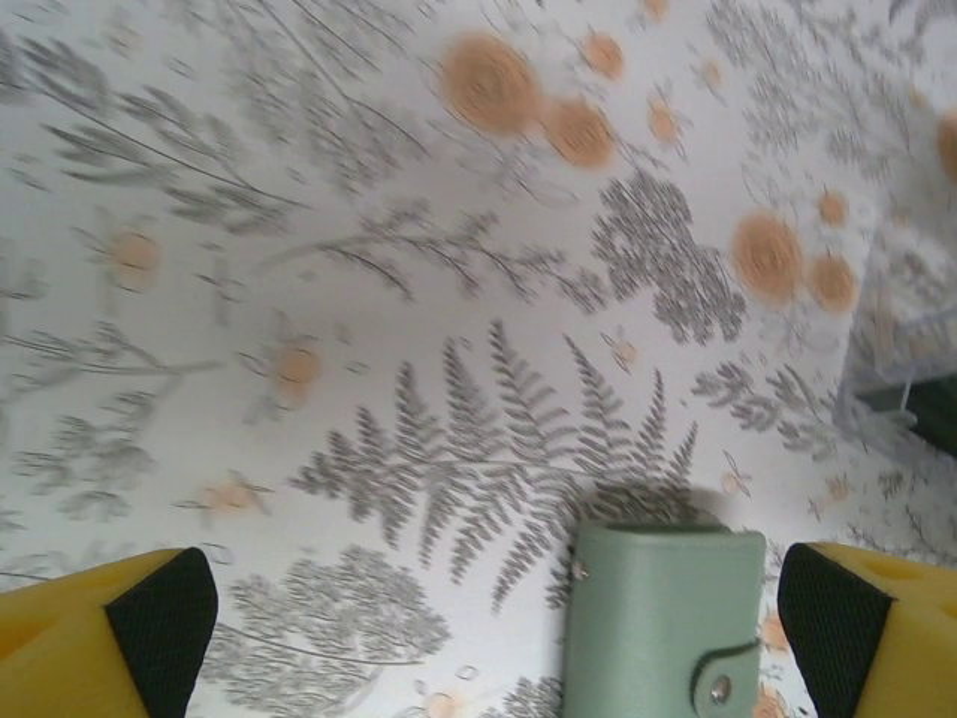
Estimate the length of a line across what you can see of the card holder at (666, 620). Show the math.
Real size ~ 7.3 cm
Edges: (565, 619), (758, 625)
Size in pixels = sqrt((758 - 565)**2 + (625 - 619)**2) = 193 px
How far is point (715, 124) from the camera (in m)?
0.263
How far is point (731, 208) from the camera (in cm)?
26.1
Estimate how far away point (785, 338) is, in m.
0.265
